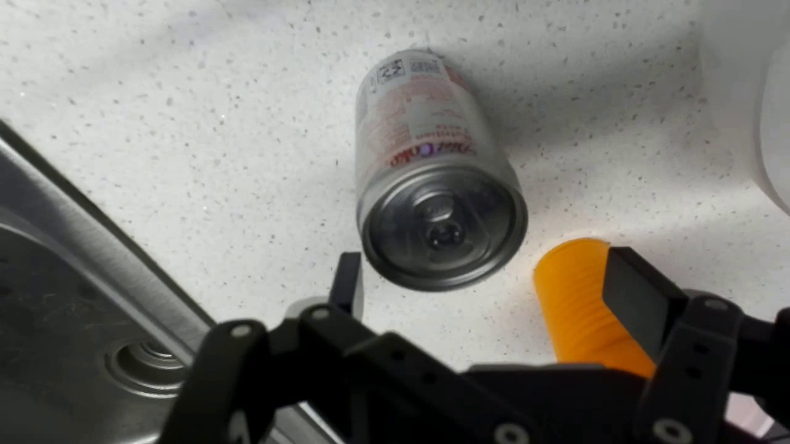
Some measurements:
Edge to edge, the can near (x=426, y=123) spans 50 mm.
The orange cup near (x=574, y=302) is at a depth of 257 mm.
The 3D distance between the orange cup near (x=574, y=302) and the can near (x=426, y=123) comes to 162 mm.
